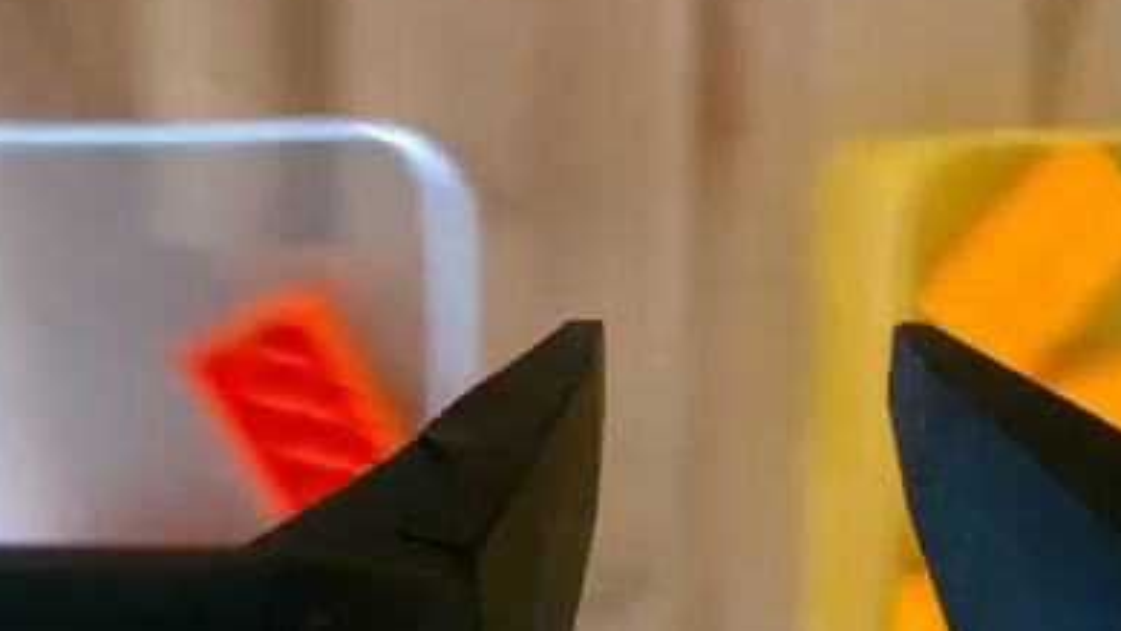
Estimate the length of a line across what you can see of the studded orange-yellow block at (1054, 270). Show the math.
Actual size: about 4.0 cm
Edges: (987, 210), (1094, 306)
Apparent size = sqrt((1094 - 987)^2 + (306 - 210)^2) = 144 px
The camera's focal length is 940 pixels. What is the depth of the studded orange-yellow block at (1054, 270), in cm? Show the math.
Depth = focal length * actual size / apparent size = 940 * 4.0 / 144 = 26.1 cm
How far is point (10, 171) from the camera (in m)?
0.223
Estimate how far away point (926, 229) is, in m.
0.275
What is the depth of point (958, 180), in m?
0.274
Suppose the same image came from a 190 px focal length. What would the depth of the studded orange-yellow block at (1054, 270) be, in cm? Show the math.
Depth = focal length * actual size / apparent size = 190 * 4.0 / 144 = 5.3 cm
